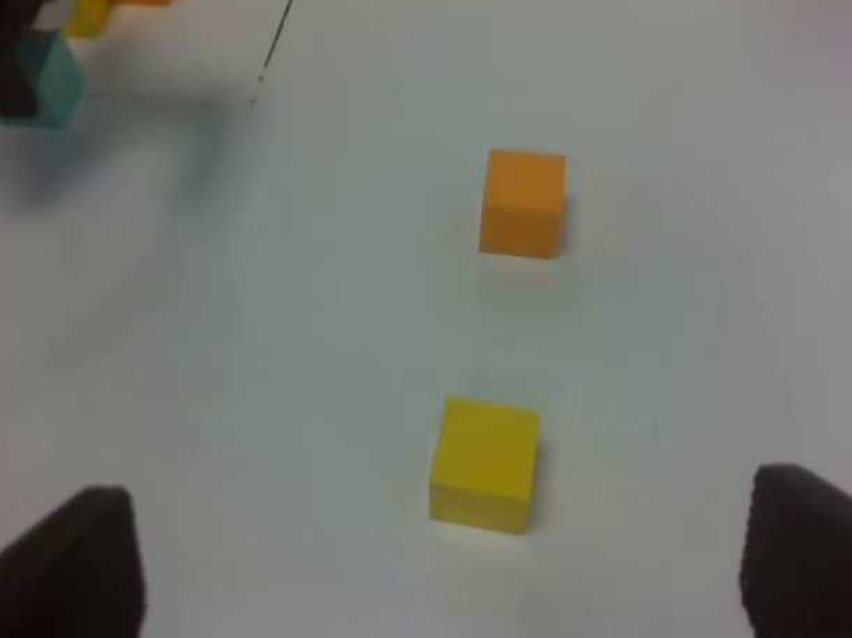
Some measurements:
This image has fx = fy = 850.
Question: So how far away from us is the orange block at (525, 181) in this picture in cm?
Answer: Approx. 44.7 centimetres

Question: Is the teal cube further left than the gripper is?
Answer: Yes

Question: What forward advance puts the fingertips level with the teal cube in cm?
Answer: Approx. 35.4 centimetres

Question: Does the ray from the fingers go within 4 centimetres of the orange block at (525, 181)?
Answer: No

